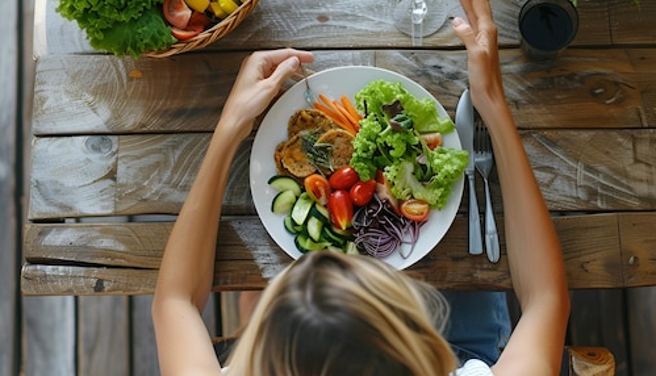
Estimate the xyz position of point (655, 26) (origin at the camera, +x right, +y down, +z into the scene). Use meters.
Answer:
(0.67, -0.33, 1.56)

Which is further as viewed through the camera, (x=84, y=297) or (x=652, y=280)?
(x=84, y=297)

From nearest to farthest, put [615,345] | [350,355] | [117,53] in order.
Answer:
[350,355], [117,53], [615,345]

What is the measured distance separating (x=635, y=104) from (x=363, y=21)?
58cm

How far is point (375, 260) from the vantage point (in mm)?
1165

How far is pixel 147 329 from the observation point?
2.33 meters

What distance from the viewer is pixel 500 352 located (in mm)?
1643

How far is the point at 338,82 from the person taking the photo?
150cm

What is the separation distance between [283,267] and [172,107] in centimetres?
39

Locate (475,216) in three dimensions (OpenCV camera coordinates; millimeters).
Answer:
(284, 54, 1477)

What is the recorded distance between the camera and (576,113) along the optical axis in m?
1.53

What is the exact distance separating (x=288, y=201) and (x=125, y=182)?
0.34 metres

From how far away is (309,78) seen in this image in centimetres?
149

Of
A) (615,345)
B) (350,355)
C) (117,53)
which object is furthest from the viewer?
(615,345)

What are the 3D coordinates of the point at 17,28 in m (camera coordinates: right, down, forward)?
(-0.97, -0.50, 2.45)

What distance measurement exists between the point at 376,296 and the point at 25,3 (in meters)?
1.87

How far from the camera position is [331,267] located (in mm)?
1086

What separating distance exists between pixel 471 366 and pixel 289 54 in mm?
685

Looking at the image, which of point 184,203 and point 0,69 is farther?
point 0,69

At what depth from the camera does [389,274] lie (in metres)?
1.13

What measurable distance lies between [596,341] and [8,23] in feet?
6.72

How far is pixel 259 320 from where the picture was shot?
3.48ft

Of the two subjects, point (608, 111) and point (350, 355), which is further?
point (608, 111)
